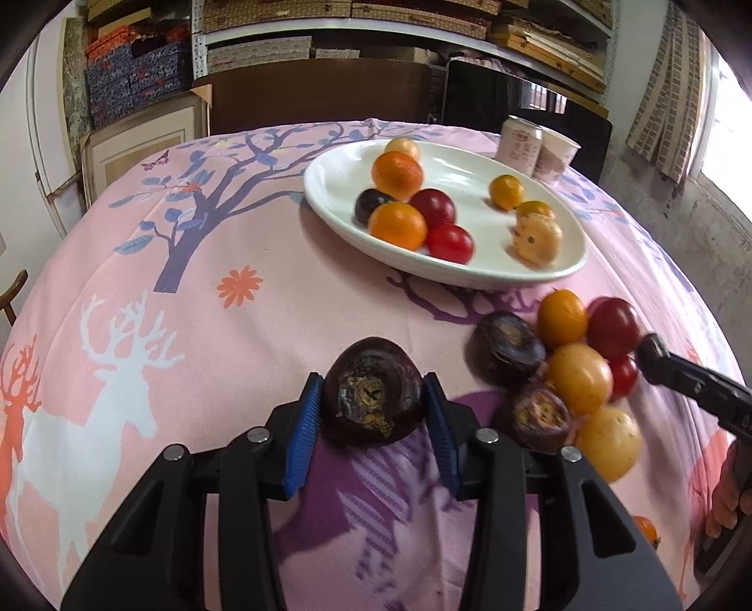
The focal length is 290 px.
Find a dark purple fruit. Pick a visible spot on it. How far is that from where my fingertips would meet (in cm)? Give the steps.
Where the fingertips would meet: pixel (371, 385), depth ≈ 13.1 cm
Dark purple fruit: pixel (369, 200), depth ≈ 20.1 cm
Ahead = object depth − fingertip depth = 20.1 − 13.1 = 7.0 cm
Right of the fingertips ≈ -0.1 cm
Down from the fingertips ≈ -11.5 cm
Distance = √(ahead² + right² + down²) = √(7.0² + (-0.1)² + (-11.5)²) = 13.5 cm
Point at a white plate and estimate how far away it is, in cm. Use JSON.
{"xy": [338, 175], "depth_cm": 25.3}
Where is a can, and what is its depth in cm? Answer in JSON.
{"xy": [520, 143], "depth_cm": 32.4}
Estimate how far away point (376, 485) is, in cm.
10.8
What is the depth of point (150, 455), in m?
0.098
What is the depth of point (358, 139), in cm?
38.2
